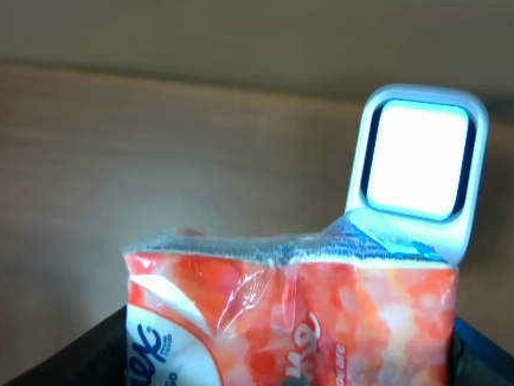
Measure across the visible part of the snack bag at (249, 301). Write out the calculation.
Actual size ~ 6.4 cm
Opposite edges: (128, 301), (454, 301)
Apparent size = 454 - 128 = 326 px
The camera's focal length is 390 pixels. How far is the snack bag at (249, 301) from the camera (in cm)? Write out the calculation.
Depth = focal length * actual size / apparent size = 390 * 6.4 / 326 = 7.7 cm
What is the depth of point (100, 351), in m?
0.066
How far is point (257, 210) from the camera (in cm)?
36.6
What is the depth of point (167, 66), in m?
0.436
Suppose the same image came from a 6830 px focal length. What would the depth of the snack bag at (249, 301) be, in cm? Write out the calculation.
Depth = focal length * actual size / apparent size = 6830 * 6.4 / 326 = 134.1 cm
